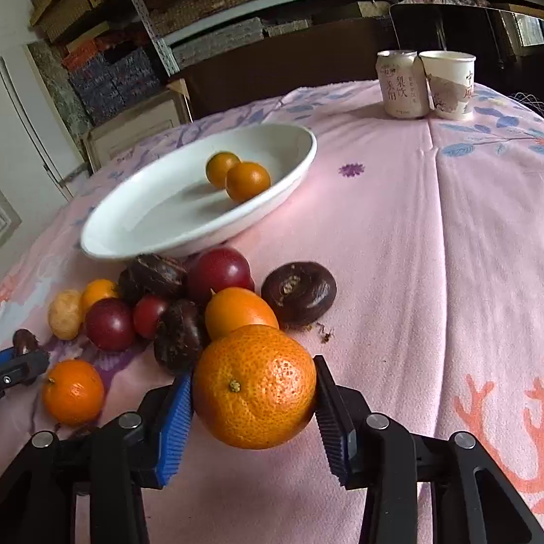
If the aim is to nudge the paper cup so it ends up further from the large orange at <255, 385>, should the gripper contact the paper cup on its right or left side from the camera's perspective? left
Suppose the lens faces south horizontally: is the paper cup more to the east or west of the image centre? west
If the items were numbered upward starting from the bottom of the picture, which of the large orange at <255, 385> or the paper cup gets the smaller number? the large orange
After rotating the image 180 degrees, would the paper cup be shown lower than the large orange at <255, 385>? yes
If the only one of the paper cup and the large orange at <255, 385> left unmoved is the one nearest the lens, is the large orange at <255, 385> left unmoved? yes
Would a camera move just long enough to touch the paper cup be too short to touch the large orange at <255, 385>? no
